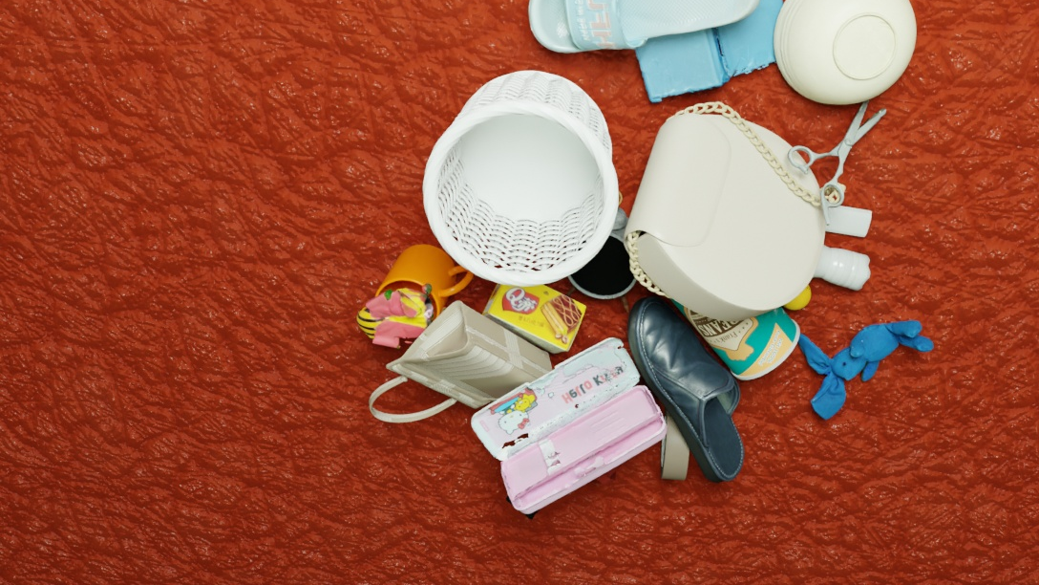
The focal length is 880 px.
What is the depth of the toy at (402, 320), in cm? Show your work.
Endpoints: (359, 327), (431, 288)
Physical span ≈ 9.3 cm
Span in the image = √((431 - 359)² + (327 - 288)²) = 82 px
Depth = focal length × physical span / span in the image = 880 × 9.3 / 82 = 99.8 cm
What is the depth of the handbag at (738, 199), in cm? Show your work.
Endpoints: (723, 103), (723, 320)
Physical span ≈ 23.3 cm
Span in the image = 320 - 103 = 217 px
Depth = focal length × physical span / span in the image = 880 × 23.3 / 217 = 94.5 cm
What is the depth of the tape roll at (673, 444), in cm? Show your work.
Endpoints: (670, 416), (668, 479)
Physical span ≈ 8.2 cm
Span in the image = √((670 - 668)² + (479 - 416)²) = 63 px
Depth = focal length × physical span / span in the image = 880 × 8.2 / 63 = 114.5 cm
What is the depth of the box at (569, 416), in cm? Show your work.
Endpoints: (502, 480), (651, 395)
Physical span ≈ 19.8 cm
Span in the image = √((651 - 502)² + (480 - 395)²) = 172 px
Depth = focal length × physical span / span in the image = 880 × 19.8 / 172 = 101.3 cm
